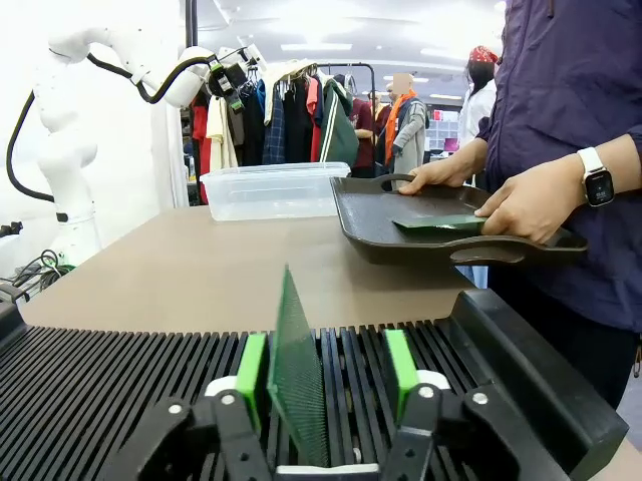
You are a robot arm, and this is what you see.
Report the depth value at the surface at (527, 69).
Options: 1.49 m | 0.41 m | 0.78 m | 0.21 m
0.41 m
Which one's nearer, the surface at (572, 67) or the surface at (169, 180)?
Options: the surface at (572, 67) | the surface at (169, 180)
the surface at (572, 67)
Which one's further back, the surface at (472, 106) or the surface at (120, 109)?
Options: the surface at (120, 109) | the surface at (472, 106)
the surface at (472, 106)
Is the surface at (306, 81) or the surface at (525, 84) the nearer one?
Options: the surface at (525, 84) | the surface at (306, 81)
the surface at (525, 84)
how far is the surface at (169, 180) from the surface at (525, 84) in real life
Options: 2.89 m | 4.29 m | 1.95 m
1.95 m
